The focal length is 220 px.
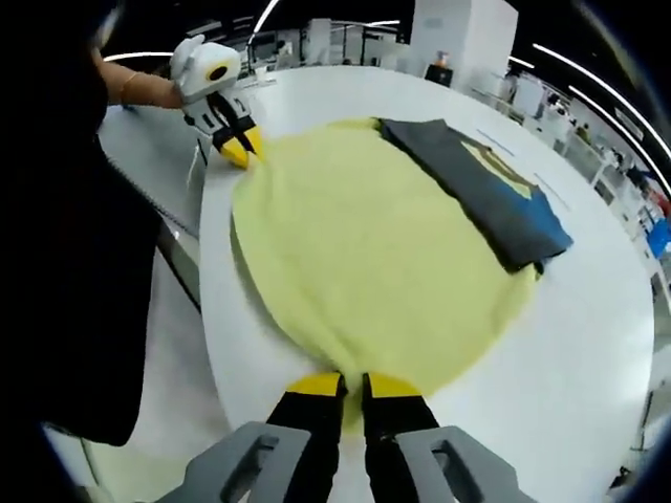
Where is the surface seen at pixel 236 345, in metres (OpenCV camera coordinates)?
(-0.071, 0.047, 0.122)

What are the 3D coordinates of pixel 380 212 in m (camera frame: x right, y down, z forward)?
(0.028, -0.052, 0.190)

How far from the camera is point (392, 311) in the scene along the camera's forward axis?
140 millimetres

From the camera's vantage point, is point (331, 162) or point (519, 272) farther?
point (331, 162)

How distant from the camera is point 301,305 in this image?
0.139 meters

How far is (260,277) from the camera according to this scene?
0.147 metres

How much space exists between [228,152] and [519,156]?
564 millimetres

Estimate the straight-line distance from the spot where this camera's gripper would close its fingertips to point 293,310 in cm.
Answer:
5.6

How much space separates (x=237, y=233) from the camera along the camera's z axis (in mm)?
167

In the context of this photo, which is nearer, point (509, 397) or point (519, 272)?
point (509, 397)

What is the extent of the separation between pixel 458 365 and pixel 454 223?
128 mm

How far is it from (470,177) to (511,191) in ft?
0.234

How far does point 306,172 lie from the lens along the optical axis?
22.1 cm

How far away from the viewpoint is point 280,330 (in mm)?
130

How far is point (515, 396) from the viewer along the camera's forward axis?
0.105 m

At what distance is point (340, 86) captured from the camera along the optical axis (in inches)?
21.67

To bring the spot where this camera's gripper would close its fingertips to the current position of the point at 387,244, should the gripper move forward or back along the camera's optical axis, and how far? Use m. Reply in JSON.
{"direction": "forward", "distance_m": 0.042}

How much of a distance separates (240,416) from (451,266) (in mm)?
180

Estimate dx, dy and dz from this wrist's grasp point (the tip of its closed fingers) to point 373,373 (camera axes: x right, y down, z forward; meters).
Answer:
(0.002, -0.001, -0.020)

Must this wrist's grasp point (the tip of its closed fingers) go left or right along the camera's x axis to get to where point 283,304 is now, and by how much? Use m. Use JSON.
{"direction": "left", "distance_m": 0.053}

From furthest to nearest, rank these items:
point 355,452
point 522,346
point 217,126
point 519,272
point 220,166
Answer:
point 220,166 → point 217,126 → point 519,272 → point 522,346 → point 355,452

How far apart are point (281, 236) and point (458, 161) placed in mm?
258

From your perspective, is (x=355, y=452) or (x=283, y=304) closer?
(x=355, y=452)

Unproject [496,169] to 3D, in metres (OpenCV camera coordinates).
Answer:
(0.235, -0.161, 0.270)

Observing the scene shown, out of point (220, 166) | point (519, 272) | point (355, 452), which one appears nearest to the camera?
point (355, 452)

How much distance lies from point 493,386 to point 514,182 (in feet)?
0.983

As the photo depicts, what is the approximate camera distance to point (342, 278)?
0.497 feet
